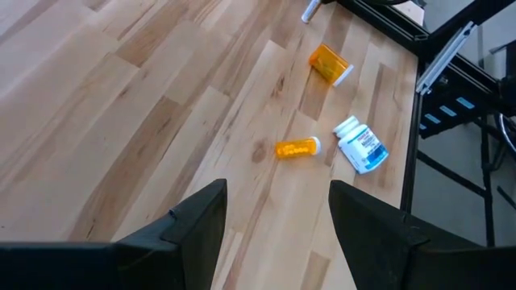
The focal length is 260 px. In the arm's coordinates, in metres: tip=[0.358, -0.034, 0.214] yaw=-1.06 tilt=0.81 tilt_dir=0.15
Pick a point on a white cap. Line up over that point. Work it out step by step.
White cap: pixel (316, 139)
Where the gripper would land: (202, 234)
Offset right in the picture ≈ 0.150 m
Offset up in the picture ≈ 0.133 m
Picture right, in the arm's axes = (cos(yaw), sin(yaw)) = (cos(-1.06), sin(-1.06)) = (0.489, -0.872)
Picture up, in the arm's axes = (-sin(yaw), cos(yaw)) = (0.872, 0.489)
Move = offset right × picture right + offset up × picture up = 0.150 × (0.489, -0.872) + 0.133 × (0.872, 0.489) = (0.189, -0.066) m
New position = tip + move = (0.358, -0.034) + (0.189, -0.066) = (0.547, -0.100) m
Distance to move = √(0.189² + (-0.066)²) = 0.200 m
Lined up to begin with (within 0.02 m)? 0.200 ≥ 0.02, so no
